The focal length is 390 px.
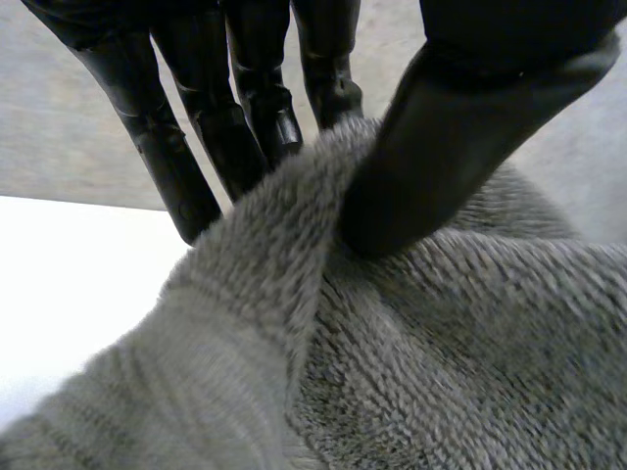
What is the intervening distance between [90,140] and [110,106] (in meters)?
0.06

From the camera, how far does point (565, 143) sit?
2.908 feet

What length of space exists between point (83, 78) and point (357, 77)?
15.98 inches

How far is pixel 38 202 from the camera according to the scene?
1.719 ft

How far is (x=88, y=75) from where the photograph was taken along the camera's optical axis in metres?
0.51

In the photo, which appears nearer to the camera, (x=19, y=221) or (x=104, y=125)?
(x=19, y=221)

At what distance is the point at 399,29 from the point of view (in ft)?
2.10

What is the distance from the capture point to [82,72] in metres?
0.50

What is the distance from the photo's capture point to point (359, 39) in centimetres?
62.2

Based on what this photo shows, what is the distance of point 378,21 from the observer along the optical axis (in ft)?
2.05

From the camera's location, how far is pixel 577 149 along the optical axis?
2.957ft

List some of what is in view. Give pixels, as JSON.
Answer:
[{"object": "towel", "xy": [441, 353]}]

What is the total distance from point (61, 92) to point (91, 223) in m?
0.18

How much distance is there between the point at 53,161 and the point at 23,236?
0.509 feet

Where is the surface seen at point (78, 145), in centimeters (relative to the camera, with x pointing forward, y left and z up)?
(53.0, 32.7, 12.9)

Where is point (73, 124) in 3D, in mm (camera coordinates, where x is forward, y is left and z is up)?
(519, 327, 155)
